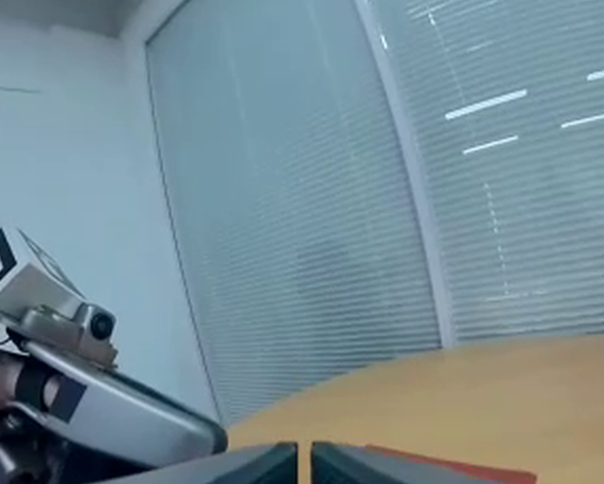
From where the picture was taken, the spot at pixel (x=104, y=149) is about 5 ft away.
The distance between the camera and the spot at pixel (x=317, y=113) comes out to 3 ft.
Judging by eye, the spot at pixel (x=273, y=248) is 4 ft from the camera.
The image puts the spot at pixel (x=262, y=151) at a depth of 4 ft.
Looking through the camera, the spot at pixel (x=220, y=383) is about 4 ft away.
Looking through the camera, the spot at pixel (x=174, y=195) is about 5 ft away.
